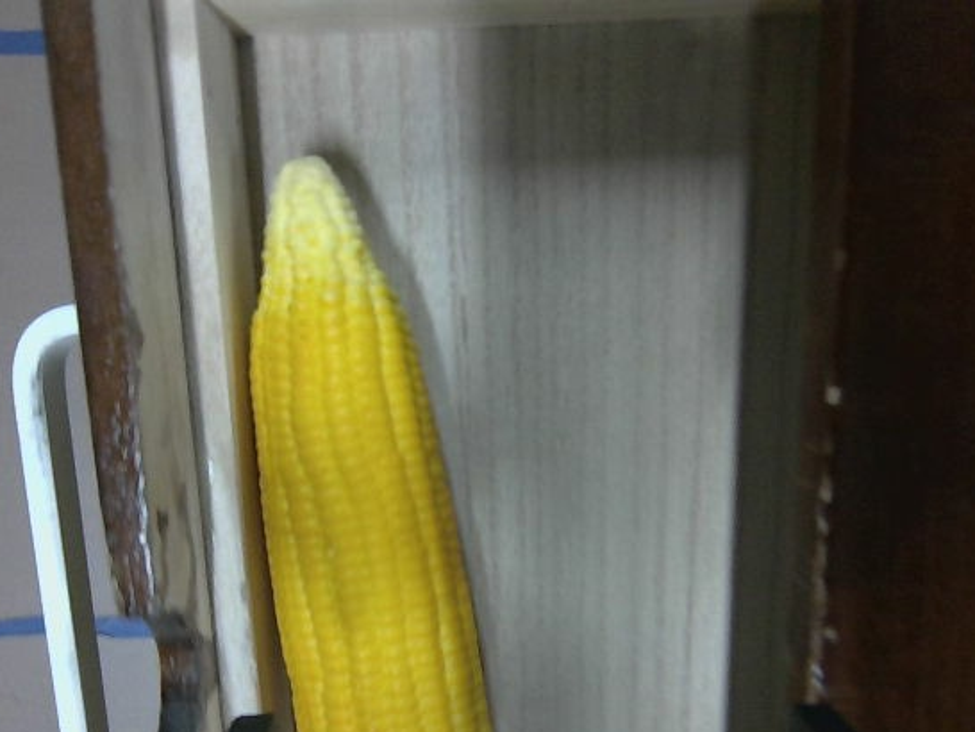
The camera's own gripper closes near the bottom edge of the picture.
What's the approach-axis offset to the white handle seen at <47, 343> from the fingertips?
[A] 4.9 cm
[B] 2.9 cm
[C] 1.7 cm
[A] 4.9 cm
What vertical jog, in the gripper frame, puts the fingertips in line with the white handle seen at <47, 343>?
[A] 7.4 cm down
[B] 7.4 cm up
[B] 7.4 cm up
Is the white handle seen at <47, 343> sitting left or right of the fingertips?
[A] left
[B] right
[A] left
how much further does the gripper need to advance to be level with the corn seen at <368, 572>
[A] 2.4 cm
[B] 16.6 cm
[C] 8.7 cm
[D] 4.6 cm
[D] 4.6 cm
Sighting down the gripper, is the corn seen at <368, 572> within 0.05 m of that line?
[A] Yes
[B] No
[A] Yes
